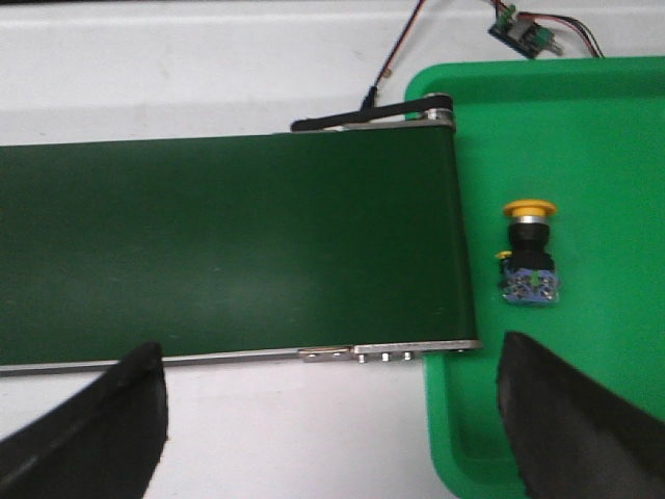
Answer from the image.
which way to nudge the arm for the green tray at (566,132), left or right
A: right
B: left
A
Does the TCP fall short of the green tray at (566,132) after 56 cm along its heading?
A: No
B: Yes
A
